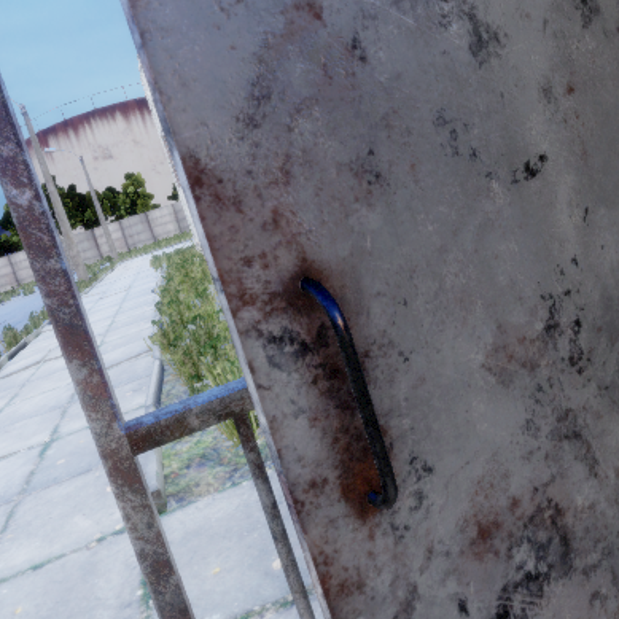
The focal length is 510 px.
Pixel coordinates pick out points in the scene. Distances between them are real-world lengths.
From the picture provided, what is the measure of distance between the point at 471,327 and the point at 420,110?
1.43 feet

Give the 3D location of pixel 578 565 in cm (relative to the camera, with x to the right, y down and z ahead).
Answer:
(57, 54, 125)

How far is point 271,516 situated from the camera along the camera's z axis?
149cm

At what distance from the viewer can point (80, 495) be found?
3484mm

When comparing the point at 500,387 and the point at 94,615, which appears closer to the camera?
the point at 500,387

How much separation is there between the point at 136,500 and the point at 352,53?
3.92ft

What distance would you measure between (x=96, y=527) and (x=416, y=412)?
107 inches

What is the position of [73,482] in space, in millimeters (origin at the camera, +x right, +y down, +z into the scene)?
(-1719, 1239, 3695)

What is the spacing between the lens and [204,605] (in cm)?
226

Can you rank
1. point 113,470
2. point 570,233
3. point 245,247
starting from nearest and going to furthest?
point 245,247 → point 570,233 → point 113,470

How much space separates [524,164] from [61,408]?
5.66 metres

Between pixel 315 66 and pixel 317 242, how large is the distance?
0.31 m

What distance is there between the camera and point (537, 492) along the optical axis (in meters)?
1.18

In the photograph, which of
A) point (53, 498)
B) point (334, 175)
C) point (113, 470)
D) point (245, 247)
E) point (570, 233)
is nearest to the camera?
point (245, 247)

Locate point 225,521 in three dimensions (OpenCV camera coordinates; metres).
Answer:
(-0.46, 1.09, 2.79)

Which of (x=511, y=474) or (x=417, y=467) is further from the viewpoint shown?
(x=511, y=474)

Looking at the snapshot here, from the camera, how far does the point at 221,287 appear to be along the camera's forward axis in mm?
831

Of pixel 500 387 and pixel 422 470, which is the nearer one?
pixel 422 470

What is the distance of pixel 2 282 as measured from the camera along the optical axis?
48861mm

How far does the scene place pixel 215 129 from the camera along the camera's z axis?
798 millimetres

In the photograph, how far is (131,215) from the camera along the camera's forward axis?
54718mm

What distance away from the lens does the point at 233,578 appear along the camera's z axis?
2374mm

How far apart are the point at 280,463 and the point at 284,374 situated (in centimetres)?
15
